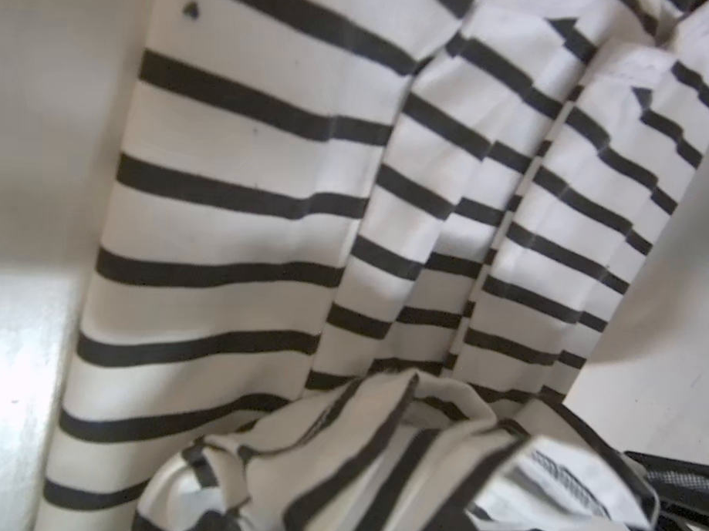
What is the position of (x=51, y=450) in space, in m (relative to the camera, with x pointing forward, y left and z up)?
(0.119, 0.071, -0.040)

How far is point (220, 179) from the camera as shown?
4.16 inches

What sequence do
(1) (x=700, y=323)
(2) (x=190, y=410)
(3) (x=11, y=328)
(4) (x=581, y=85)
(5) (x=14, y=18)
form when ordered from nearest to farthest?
1. (5) (x=14, y=18)
2. (3) (x=11, y=328)
3. (2) (x=190, y=410)
4. (4) (x=581, y=85)
5. (1) (x=700, y=323)

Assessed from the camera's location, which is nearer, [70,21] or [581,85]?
[70,21]

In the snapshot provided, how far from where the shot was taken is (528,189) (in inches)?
6.71

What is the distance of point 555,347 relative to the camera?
0.698 feet

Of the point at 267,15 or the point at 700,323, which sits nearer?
the point at 267,15

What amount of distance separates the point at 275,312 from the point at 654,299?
0.761 feet

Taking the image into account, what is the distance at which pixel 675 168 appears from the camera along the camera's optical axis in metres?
0.209

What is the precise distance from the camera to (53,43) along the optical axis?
8.8cm

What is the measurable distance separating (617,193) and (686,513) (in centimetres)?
11.9

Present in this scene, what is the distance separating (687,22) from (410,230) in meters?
0.122

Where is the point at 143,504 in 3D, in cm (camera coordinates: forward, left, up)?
(11.6, 4.8, -5.0)

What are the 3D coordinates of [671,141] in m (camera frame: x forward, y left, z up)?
(0.197, -0.119, 0.044)

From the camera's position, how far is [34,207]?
0.098 m

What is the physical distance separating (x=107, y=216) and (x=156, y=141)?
0.060 feet

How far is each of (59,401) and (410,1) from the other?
0.379ft

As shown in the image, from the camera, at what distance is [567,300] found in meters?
0.201

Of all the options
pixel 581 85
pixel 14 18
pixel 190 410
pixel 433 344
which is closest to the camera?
pixel 14 18

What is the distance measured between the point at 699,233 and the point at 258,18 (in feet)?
0.895

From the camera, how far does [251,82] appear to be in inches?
3.94

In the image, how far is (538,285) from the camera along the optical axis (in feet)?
0.622
